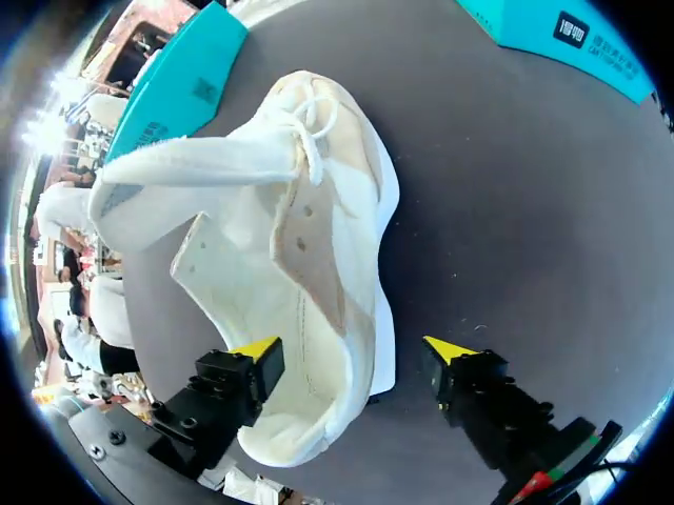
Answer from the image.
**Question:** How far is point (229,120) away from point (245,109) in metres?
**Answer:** 0.034 m

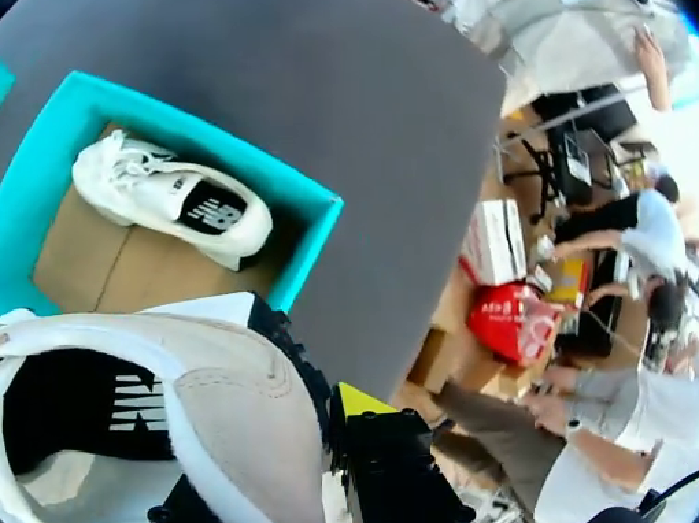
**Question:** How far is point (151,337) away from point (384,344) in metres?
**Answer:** 0.385 m

